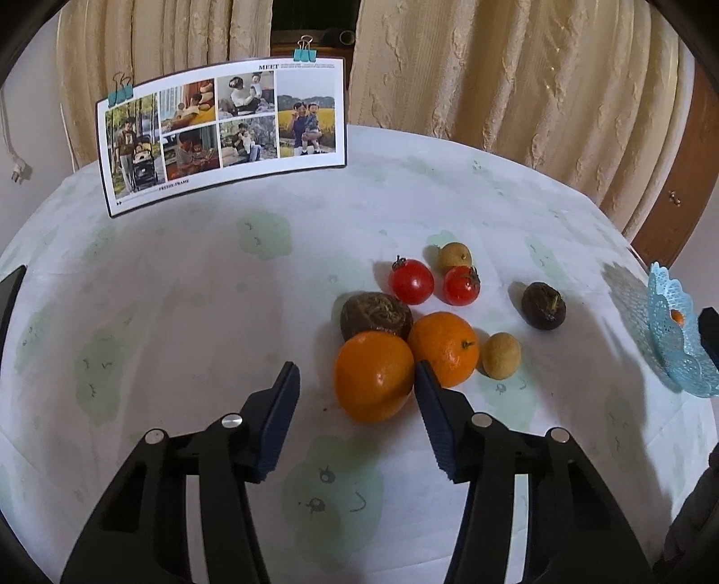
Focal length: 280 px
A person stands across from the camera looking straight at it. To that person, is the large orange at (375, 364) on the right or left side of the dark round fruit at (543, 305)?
right
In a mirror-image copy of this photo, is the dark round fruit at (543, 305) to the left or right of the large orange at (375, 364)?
left
